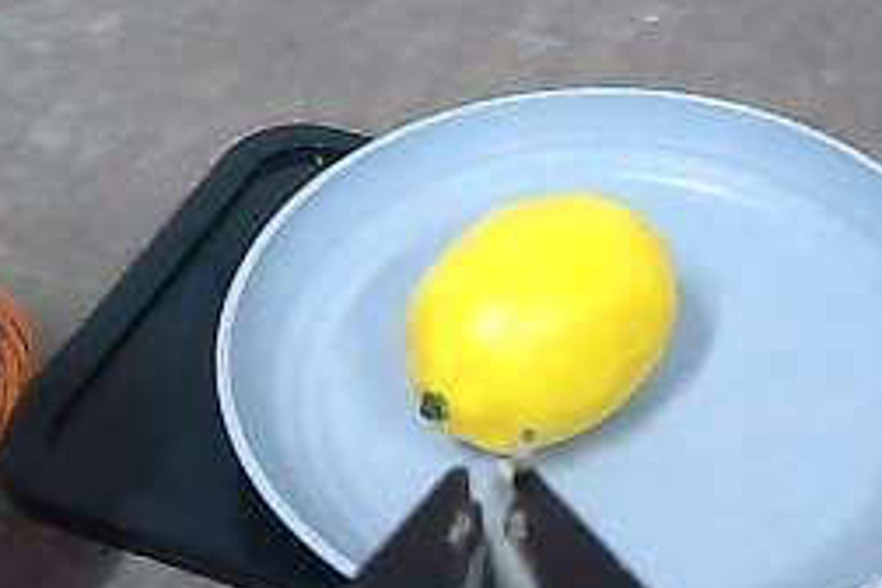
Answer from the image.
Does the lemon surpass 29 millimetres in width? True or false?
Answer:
True.
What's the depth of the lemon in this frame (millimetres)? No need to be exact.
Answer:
Approx. 362 millimetres.
